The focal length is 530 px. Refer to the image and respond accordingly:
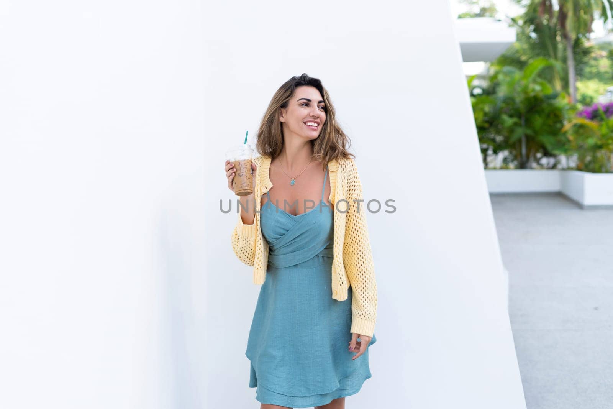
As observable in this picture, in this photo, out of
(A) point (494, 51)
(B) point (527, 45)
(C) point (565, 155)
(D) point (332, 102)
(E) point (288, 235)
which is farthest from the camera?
(B) point (527, 45)

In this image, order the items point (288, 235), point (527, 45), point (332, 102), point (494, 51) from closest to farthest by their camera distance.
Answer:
point (288, 235), point (332, 102), point (494, 51), point (527, 45)

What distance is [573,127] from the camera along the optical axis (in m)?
9.19

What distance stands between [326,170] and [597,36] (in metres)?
18.9

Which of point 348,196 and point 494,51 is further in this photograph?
point 494,51

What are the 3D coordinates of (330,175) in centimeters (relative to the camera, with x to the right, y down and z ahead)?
(9, -11, 199)

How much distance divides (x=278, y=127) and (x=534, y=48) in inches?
658

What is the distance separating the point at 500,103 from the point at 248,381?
8.94 meters

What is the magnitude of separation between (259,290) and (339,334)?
0.71 meters

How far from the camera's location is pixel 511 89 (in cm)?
1000

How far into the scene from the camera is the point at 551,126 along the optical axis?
9.74 m

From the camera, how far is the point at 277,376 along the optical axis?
1914 mm

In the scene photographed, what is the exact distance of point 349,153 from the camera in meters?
2.06

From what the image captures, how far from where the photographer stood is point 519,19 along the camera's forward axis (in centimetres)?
1648

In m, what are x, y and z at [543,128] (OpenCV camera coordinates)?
(4.40, -1.40, 9.75)

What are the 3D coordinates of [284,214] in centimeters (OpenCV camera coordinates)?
(-8, 4, 192)

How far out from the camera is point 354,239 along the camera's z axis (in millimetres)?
1973

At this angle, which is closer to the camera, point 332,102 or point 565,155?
point 332,102

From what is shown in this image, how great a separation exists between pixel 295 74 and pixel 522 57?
16.2 m

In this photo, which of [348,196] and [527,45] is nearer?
[348,196]

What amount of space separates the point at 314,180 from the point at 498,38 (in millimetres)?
5796

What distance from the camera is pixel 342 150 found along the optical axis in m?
2.01

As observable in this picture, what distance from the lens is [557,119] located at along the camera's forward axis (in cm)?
977
